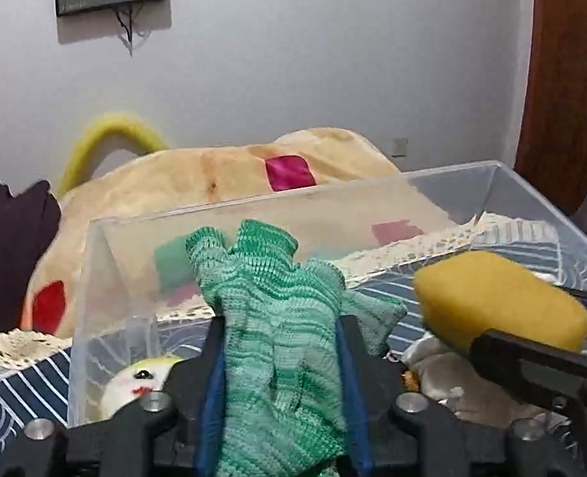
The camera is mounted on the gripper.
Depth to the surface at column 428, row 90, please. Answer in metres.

1.733 m

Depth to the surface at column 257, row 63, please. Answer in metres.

1.391 m

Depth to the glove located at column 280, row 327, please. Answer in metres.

0.116 m

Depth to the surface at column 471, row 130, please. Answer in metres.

1.966 m

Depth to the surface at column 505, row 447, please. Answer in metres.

0.063 m

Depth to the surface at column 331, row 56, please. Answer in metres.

1.482 m

